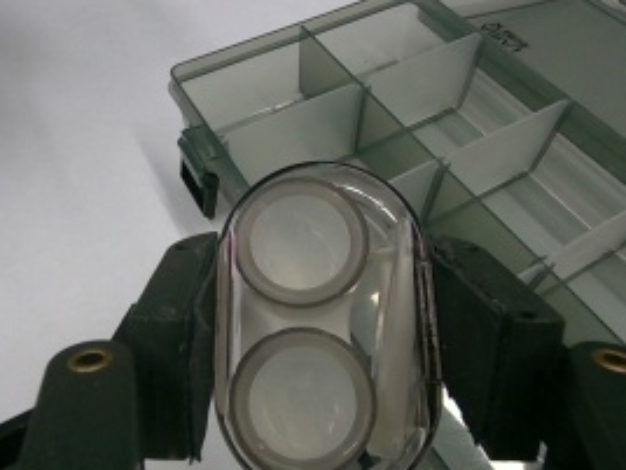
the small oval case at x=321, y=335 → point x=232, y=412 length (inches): 0.7
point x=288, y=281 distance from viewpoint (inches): 3.2
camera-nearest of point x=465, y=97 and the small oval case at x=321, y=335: small oval case at x=321, y=335
